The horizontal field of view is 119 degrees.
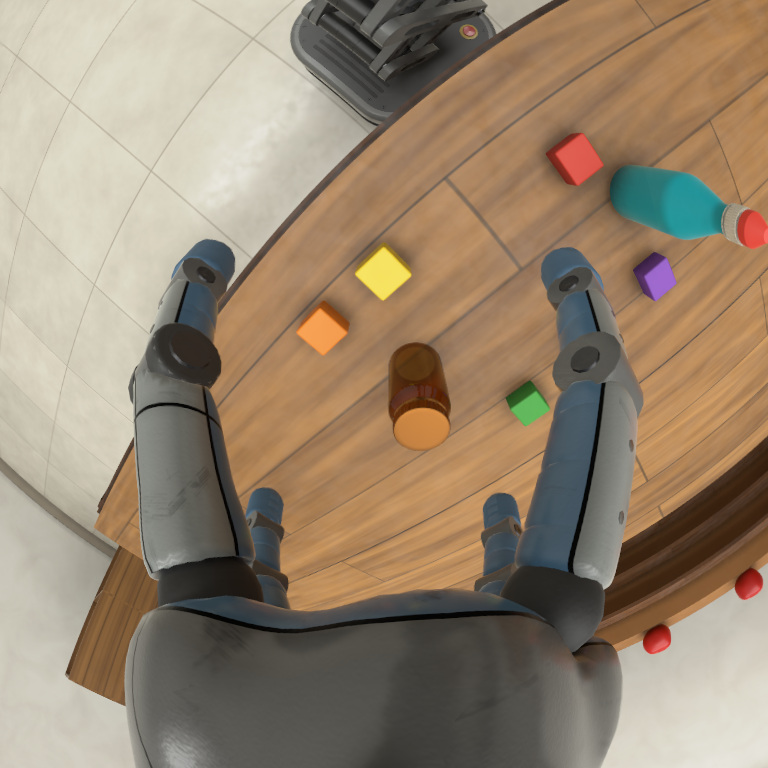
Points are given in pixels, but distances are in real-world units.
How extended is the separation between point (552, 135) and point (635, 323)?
0.28 m

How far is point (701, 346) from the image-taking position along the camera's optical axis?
17.44 inches

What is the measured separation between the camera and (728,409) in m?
0.51

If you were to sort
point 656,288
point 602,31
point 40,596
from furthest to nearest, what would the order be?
1. point 40,596
2. point 656,288
3. point 602,31

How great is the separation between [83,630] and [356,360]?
2.97 metres

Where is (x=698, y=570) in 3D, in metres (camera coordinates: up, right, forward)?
(-0.877, 1.479, 1.127)

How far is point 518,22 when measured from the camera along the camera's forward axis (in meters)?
0.27

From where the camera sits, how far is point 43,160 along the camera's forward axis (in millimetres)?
898

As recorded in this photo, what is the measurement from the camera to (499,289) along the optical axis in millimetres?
417

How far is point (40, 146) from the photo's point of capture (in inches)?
33.77

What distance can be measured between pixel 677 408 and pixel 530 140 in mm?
515

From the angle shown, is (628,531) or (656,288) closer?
(656,288)

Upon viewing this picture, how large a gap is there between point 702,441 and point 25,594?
410.8 centimetres

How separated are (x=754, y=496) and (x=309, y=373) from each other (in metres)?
2.17

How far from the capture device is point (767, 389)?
0.48 m

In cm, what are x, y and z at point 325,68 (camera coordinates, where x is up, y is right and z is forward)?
(80.7, -15.0, 69.3)

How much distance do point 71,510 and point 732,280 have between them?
4.05 meters

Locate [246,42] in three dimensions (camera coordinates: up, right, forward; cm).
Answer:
(112.2, -45.2, 78.1)

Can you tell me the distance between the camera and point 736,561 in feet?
3.44

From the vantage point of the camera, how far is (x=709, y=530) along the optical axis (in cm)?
125.2

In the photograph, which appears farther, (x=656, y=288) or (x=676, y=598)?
(x=676, y=598)

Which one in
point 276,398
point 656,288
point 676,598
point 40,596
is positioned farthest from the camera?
point 40,596

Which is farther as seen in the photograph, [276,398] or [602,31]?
[276,398]
